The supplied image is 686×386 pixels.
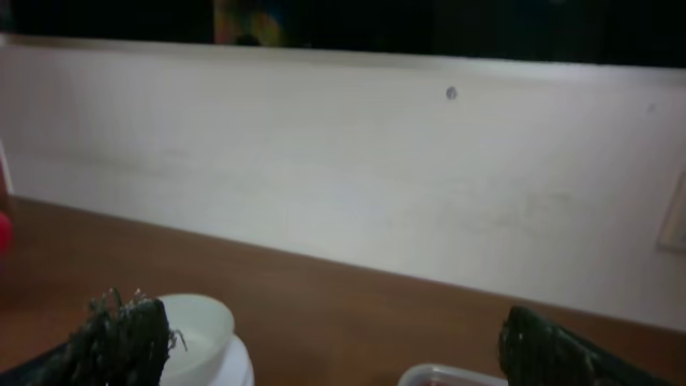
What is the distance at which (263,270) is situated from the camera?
0.624 m

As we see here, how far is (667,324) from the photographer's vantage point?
55.4 centimetres

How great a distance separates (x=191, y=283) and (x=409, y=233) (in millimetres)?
384

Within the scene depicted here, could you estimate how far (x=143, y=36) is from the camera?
732mm

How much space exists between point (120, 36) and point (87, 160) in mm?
289

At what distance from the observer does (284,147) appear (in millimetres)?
667

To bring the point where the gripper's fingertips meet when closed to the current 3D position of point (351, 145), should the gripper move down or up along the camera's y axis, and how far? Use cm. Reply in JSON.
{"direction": "up", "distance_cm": 12.0}

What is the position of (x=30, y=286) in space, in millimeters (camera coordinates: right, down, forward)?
(-460, 141, 512)

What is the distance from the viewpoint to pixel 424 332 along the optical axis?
496mm

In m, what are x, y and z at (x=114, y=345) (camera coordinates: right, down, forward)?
(-0.047, 0.032, 0.072)

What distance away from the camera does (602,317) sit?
1.876ft

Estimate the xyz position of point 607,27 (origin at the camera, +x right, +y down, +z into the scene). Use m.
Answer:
(0.410, -0.253, 0.529)

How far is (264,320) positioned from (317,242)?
225 mm

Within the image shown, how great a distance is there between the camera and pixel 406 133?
60.3 centimetres

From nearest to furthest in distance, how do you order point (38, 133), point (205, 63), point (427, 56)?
point (427, 56), point (205, 63), point (38, 133)

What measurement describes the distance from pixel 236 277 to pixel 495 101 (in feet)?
1.705

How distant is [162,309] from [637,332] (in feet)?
2.320

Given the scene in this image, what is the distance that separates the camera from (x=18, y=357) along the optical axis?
1.264 feet

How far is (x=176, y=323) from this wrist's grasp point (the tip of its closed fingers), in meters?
0.352

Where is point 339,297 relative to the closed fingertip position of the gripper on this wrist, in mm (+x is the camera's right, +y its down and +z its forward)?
(-1, 136, 470)

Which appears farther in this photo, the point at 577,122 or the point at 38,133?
the point at 38,133

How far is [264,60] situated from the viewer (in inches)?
25.31

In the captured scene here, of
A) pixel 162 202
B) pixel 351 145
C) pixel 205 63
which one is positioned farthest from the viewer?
pixel 162 202

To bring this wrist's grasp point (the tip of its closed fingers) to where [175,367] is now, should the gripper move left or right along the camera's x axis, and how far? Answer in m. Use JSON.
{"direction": "left", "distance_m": 0.161}

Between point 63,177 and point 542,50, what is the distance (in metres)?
1.044

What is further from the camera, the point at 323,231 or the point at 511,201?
the point at 323,231

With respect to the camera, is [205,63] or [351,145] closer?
[351,145]
